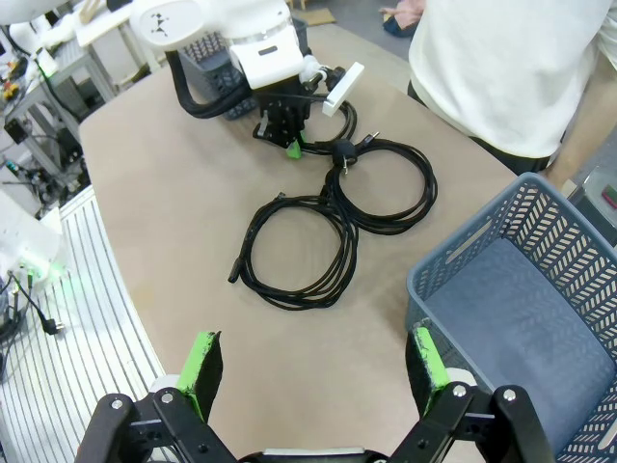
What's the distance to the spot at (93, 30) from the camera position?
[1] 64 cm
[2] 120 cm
[2]
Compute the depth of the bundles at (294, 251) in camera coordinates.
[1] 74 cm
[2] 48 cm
[2]
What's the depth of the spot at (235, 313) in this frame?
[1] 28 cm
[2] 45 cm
[2]
